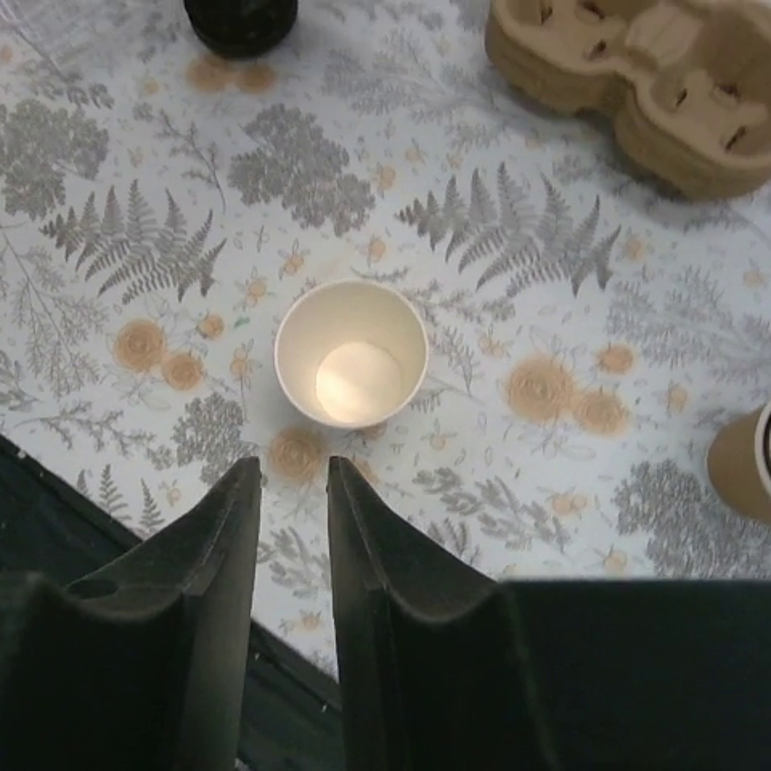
Operator: Along the approach axis only, how far from the fingertips to the takeout coffee cup located at 352,344? In centimeters, please. Answer in JSON.
Robot: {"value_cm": 23.4}
Operator: What lateral correction lines the TCP up with the takeout coffee cup located at 352,344? In centimeters, please. Answer in JSON. Use signs: + is right.
Robot: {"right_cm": 3.9}
